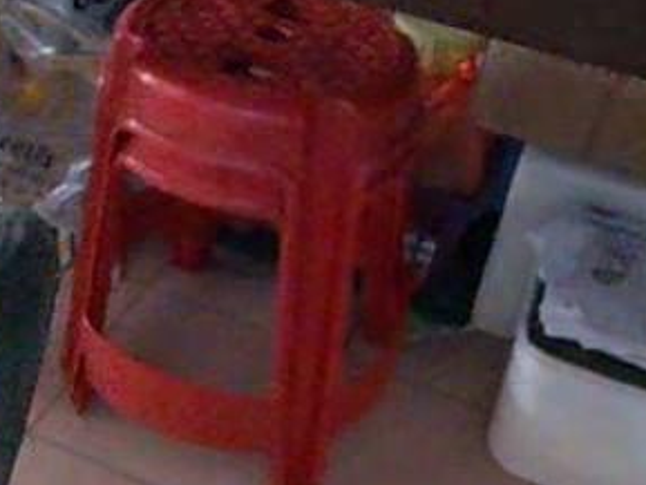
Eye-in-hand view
how far is pixel (x=282, y=309) from pixel (x=555, y=267) in real life
(Unit: centimeters) Leave out the unit.
30.3
Would pixel (x=269, y=119) be more than 200 cm from the camera in this shot? Reply YES or NO.
NO
How far into the scene is pixel (x=606, y=260), counting from the camera in centimeters? Leave out the unit.
98.2
What's the camera's distance to pixel (x=555, y=267) in centimeters? Leave out the unit.
96.6
Determine the additional camera distance of pixel (x=555, y=184) over pixel (x=191, y=23). (Unit: centimeters) Leave out the unit.
22.1
Which is the closer of the two, pixel (x=597, y=164) or pixel (x=282, y=309)?
pixel (x=282, y=309)
